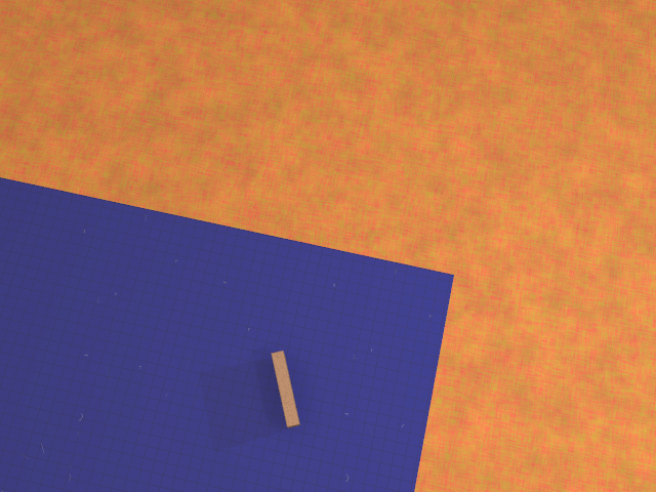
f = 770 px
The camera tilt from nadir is 15°.
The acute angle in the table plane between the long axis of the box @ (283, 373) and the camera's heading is 14°.
